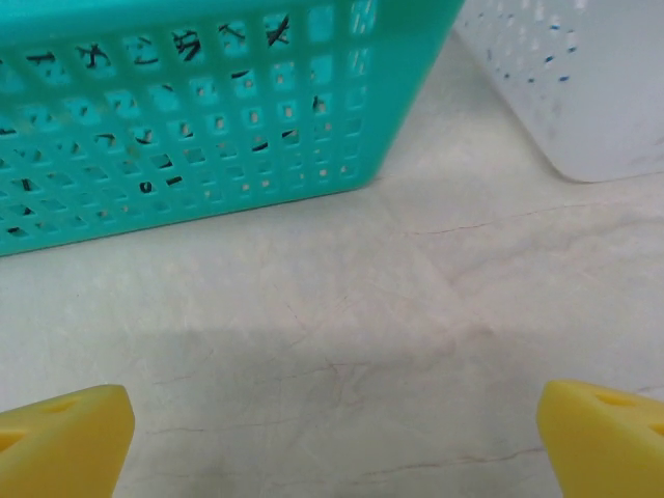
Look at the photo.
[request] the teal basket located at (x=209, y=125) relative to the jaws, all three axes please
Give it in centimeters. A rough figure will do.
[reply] 4 left / 5 up / 6 forward
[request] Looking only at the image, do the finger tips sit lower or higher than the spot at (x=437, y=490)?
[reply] higher
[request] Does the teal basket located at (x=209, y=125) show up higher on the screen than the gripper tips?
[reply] yes
